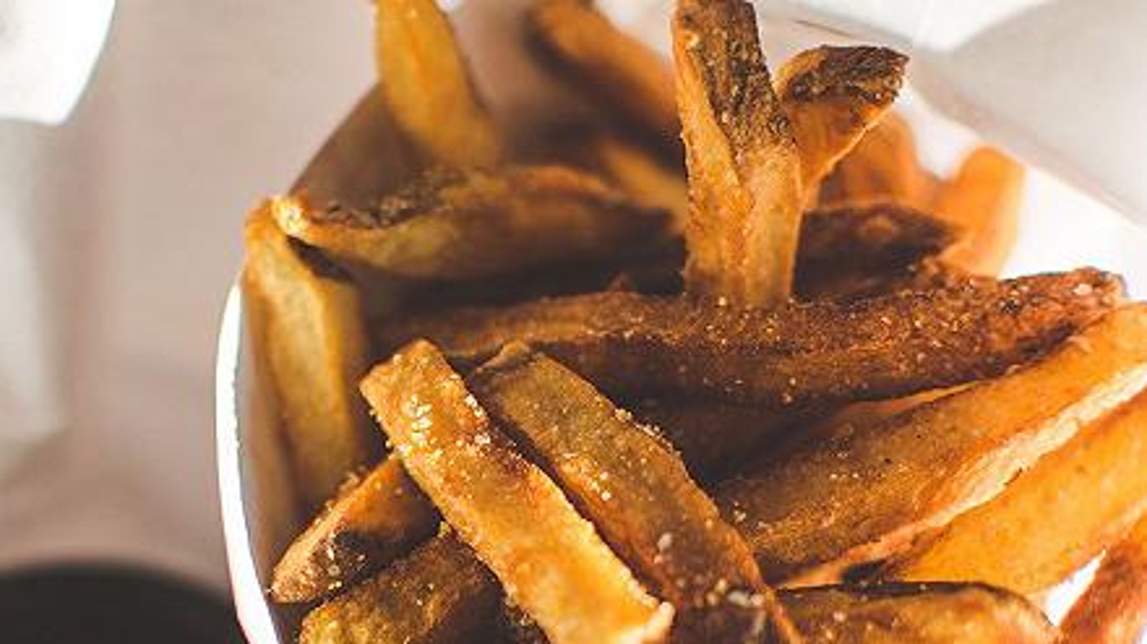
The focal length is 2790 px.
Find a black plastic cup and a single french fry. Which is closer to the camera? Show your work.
Black plastic cup: at (19, 640), depth ≈ 37.0 cm
Single french fry: at (783, 337), depth ≈ 28.3 cm
Compare the depths: 28.3 < 37.0
Closer: single french fry
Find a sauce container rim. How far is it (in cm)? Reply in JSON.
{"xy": [53, 593], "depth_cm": 37.0}
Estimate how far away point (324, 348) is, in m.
0.295
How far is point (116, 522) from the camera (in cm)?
38.6
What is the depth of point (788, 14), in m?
0.302
